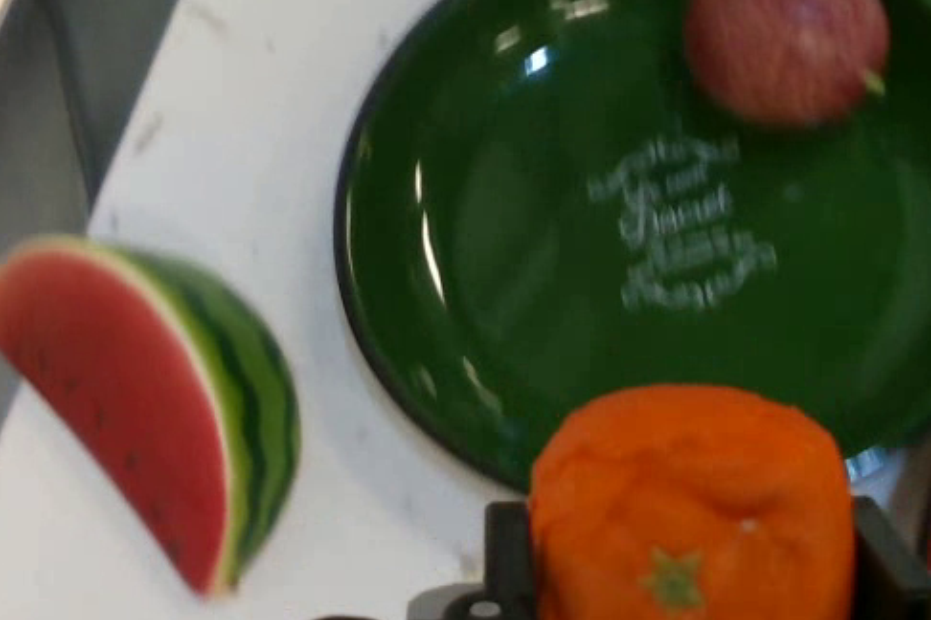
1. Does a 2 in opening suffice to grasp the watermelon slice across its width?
No
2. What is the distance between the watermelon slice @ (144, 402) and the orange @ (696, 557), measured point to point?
10.4 in
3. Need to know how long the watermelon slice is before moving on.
4.8 in
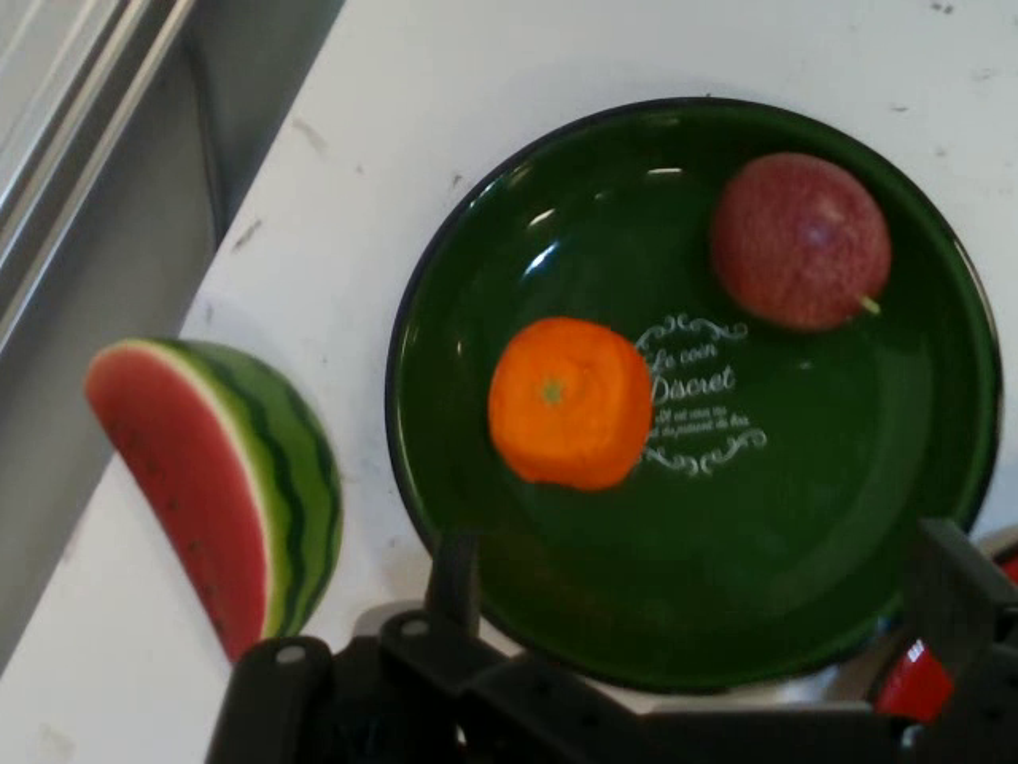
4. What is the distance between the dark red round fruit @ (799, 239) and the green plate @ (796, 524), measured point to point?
4.2 in
